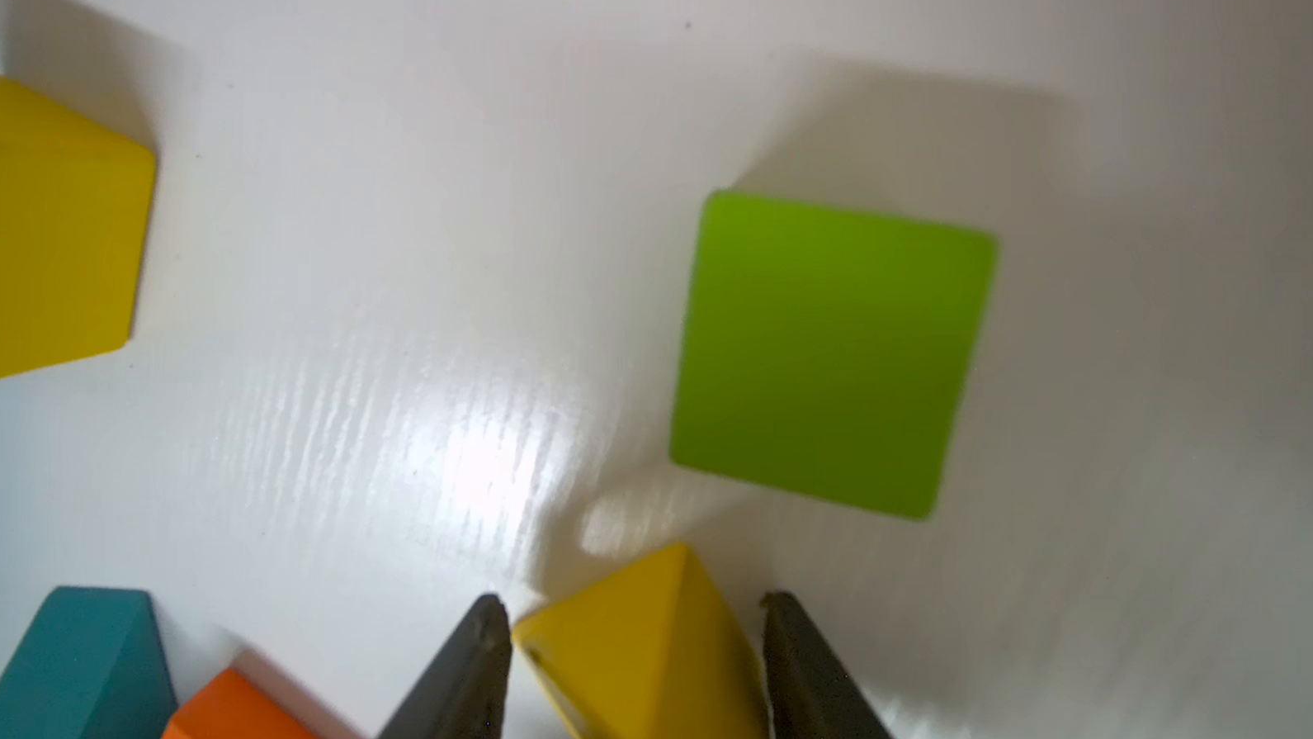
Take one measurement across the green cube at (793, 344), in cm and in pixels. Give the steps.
Physical span ≈ 3.2 cm
Endpoints: (685, 324), (965, 378)
Span in pixels = √((965 - 685)² + (378 - 324)²) = 285 px
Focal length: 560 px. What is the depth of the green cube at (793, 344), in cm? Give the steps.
Depth = focal length · physical span / span in pixels = 560 · 3.2 / 285 = 6.3 cm
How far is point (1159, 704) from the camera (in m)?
0.09
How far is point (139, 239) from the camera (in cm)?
10.5
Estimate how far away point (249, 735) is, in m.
0.12
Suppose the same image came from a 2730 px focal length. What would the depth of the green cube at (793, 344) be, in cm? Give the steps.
Depth = focal length · physical span / span in pixels = 2730 · 3.2 / 285 = 30.7 cm
